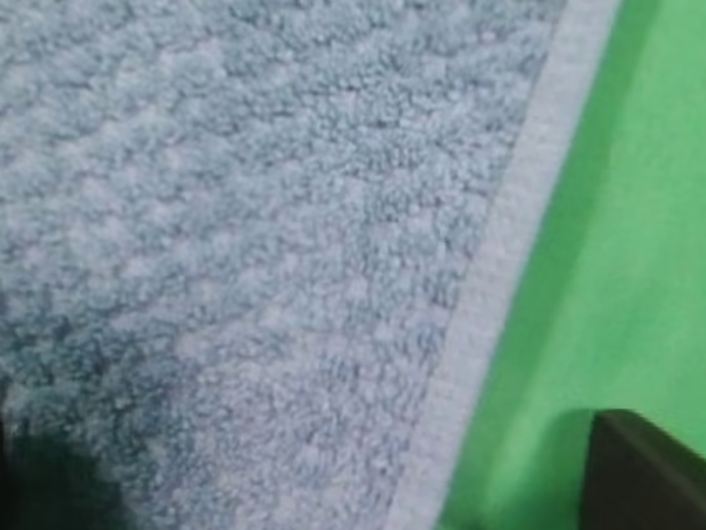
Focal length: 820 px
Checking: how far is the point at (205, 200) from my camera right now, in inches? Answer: 5.0
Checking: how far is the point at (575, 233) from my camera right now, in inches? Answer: 5.1
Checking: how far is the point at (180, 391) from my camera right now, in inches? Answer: 5.1
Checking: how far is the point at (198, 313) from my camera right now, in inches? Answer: 5.1
